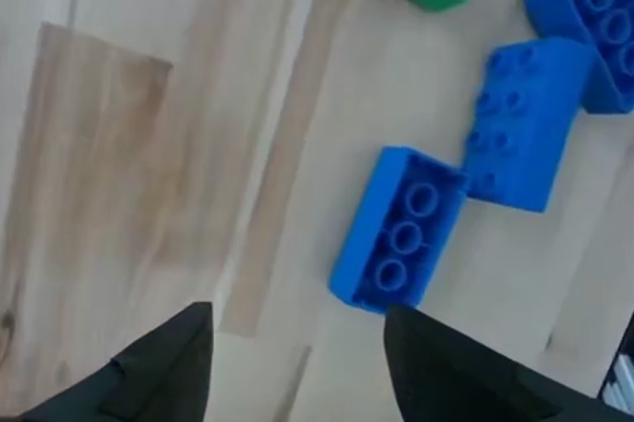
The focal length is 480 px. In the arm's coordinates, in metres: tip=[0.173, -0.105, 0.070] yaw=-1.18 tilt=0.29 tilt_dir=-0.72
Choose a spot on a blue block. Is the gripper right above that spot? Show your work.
Blue block: pixel (415, 194)
Going straight down, the gripper lands at: (232, 244)
Gap right in the picture ≈ 0.072 m
Gap up in the picture ≈ 0.020 m
Picture right, in the arm's axes = (cos(yaw), sin(yaw)) = (cos(-1.18), sin(-1.18)) = (0.381, -0.925)
Picture up, in the arm's axes = (-sin(yaw), cos(yaw)) = (0.925, 0.381)
Move = gap right × picture right + gap up × picture up = 0.072 × (0.381, -0.925) + 0.020 × (0.925, 0.381) = (0.046, -0.059) m
New position = tip + move = (0.173, -0.105) + (0.046, -0.059) = (0.219, -0.164) m
Distance to move = √(0.046² + (-0.059)²) = 0.075 m
Lined up (within 0.02 m)? 0.075 ≥ 0.02, so no
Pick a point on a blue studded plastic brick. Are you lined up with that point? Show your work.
Blue studded plastic brick: pixel (593, 10)
Going straight down, the gripper lands at: (232, 244)
Gap right in the picture ≈ 0.142 m
Gap up in the picture ≈ 0.092 m
Picture right, in the arm's axes = (cos(yaw), sin(yaw)) = (cos(-1.18), sin(-1.18)) = (0.381, -0.925)
Picture up, in the arm's axes = (-sin(yaw), cos(yaw)) = (0.925, 0.381)
Move = gap right × picture right + gap up × picture up = 0.142 × (0.381, -0.925) + 0.092 × (0.925, 0.381) = (0.139, -0.096) m
New position = tip + move = (0.173, -0.105) + (0.139, -0.096) = (0.312, -0.201) m
Distance to move = √(0.139² + (-0.096)²) = 0.169 m
Lined up (within 0.02 m)? 0.169 ≥ 0.02, so no
